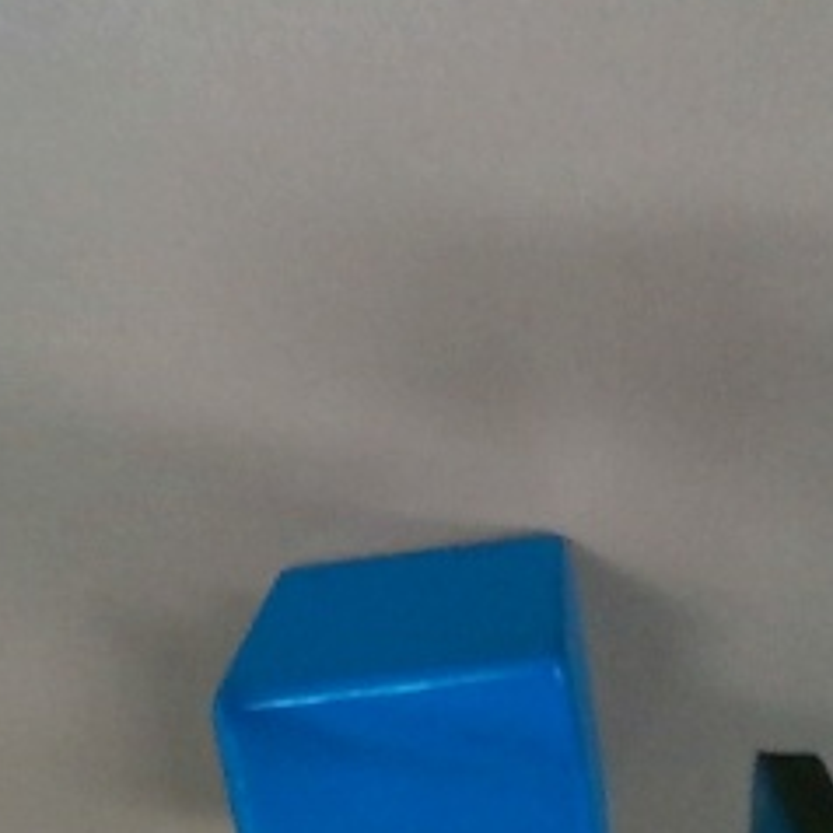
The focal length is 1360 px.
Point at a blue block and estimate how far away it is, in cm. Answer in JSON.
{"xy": [404, 726], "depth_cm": 18.0}
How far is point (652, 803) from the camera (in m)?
0.230
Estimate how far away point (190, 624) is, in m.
0.230
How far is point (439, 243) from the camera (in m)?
0.215
